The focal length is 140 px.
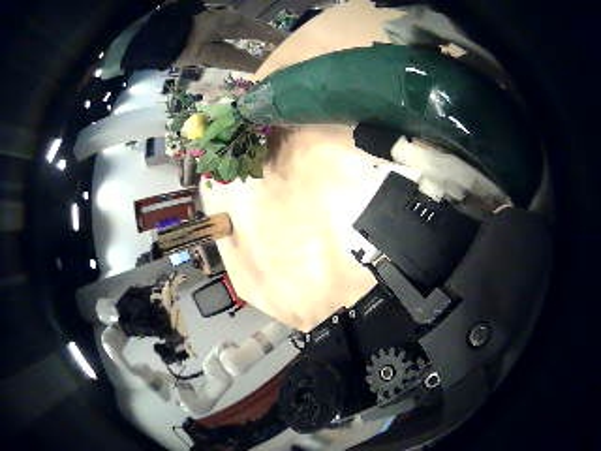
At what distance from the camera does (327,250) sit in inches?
11.05

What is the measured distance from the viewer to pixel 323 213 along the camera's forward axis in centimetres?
26.6

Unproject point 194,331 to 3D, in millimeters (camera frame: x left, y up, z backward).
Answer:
(1530, -1667, -1521)

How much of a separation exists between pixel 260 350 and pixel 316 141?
691mm

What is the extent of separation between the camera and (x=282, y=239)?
37.1 centimetres

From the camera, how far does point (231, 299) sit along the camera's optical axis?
1768 millimetres

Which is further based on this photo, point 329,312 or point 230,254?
point 230,254

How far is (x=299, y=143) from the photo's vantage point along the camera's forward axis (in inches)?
10.41

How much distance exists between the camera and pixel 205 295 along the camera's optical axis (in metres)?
1.639

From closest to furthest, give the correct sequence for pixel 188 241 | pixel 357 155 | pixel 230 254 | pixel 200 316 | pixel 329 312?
pixel 357 155, pixel 329 312, pixel 188 241, pixel 230 254, pixel 200 316

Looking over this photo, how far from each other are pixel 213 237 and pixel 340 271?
1.620 feet

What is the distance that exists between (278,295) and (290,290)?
0.089 meters

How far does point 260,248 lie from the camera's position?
18.48 inches

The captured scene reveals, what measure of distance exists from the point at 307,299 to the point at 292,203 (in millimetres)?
261

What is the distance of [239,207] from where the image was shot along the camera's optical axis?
504 millimetres

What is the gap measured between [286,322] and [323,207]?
1.593 feet

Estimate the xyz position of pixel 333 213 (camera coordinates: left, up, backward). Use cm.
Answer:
(-6.8, 1.6, -25.3)

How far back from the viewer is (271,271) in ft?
1.497

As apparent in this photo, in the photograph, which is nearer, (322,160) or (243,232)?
(322,160)

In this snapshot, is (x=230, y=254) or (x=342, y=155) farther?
(x=230, y=254)

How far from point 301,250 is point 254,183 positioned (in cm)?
23.4

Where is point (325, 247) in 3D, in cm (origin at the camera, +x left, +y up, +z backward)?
(-6.1, -5.0, -28.1)

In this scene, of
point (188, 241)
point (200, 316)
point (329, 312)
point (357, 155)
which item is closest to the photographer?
point (357, 155)
